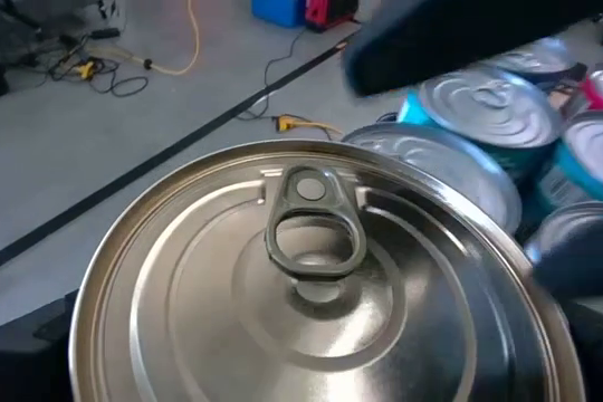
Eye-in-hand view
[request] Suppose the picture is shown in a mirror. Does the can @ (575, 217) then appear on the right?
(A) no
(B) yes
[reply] (A)
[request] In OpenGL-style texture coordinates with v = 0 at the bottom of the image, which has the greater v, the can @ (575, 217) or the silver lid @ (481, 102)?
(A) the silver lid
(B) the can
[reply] (A)
